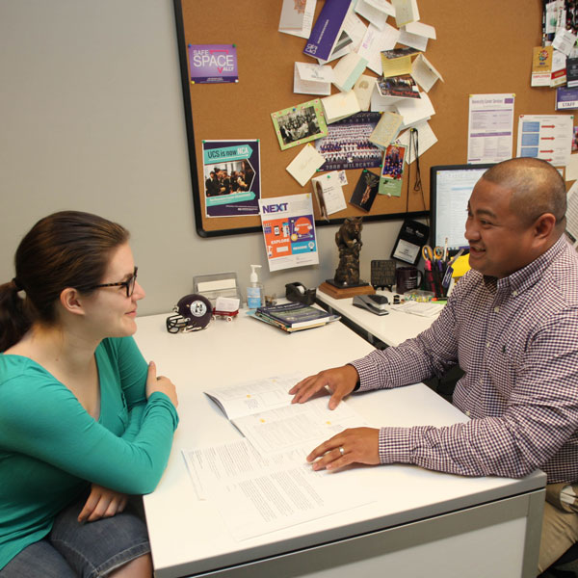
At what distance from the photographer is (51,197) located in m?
1.86

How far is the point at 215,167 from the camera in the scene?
1996 mm

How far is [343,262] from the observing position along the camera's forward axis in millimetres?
2123

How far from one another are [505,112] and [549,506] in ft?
5.92

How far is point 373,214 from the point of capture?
2.27 metres

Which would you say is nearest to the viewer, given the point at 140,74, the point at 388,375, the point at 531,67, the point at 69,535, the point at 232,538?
the point at 232,538

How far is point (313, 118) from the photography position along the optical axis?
2078 millimetres

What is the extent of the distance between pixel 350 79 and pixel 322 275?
2.78 feet

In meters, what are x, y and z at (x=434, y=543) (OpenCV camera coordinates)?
(0.28, 0.49, 0.95)

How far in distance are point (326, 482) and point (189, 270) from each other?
1.30m

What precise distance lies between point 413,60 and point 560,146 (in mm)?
902

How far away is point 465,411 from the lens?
1.28 metres

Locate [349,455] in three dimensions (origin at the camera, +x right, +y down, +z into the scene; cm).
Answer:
(12, 34, 100)

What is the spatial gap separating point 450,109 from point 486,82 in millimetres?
217

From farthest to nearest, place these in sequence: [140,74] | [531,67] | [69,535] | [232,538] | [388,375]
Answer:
[531,67] > [140,74] > [388,375] > [69,535] > [232,538]

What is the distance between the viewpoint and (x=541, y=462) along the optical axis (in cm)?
97

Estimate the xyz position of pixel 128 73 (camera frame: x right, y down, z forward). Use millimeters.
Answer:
(-591, -793, 1829)

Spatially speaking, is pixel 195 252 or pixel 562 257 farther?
pixel 195 252

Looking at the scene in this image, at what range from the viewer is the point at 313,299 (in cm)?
213

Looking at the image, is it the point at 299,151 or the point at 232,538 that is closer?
the point at 232,538

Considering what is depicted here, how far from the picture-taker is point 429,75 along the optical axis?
218 cm

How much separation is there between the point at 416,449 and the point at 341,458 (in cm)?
15

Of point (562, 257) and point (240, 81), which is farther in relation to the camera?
point (240, 81)
